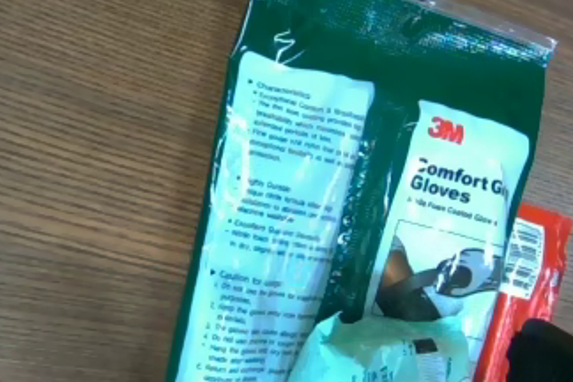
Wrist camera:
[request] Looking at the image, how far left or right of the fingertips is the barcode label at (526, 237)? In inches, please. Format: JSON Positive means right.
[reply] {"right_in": 5.1}
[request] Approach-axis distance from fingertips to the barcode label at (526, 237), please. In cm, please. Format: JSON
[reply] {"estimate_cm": 12.8}
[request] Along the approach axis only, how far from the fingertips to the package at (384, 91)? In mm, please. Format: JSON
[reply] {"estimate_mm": 131}
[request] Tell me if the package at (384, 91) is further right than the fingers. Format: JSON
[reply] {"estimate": true}
